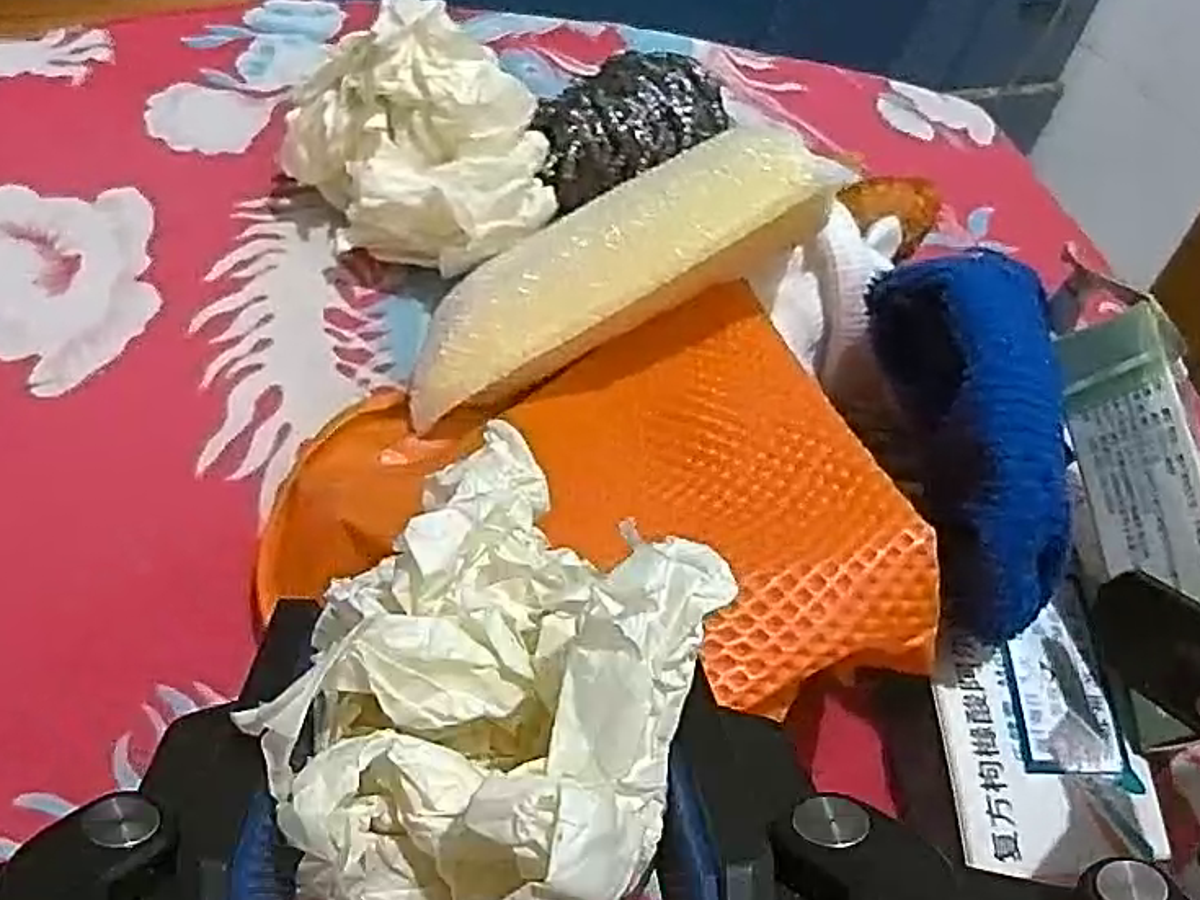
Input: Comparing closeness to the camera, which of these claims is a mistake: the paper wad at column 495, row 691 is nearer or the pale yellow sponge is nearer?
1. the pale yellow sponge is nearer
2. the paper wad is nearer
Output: 1
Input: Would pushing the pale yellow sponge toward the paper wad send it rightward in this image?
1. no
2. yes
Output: 1
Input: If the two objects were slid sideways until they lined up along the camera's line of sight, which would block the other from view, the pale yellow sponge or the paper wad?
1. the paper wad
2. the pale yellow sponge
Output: 1
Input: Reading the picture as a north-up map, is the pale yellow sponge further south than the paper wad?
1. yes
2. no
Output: 2
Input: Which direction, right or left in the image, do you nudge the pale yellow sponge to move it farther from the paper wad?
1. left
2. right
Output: 2
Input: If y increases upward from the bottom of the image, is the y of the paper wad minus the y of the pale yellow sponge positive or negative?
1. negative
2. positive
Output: 1
